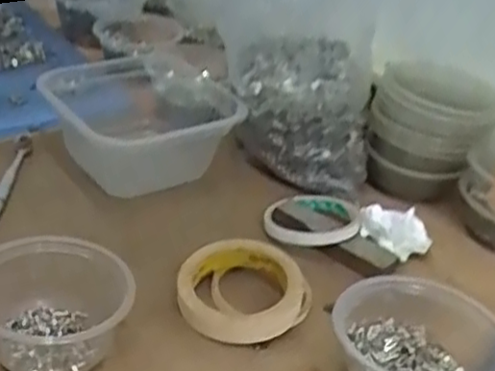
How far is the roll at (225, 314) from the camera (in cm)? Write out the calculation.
Opposite edges: (176, 291), (311, 291)
Real size: about 11.1 cm
Apparent size = 311 - 176 = 135 px
Focal length: about 690 px
Depth = focal length * real size / apparent size = 690 * 11.1 / 135 = 56.7 cm
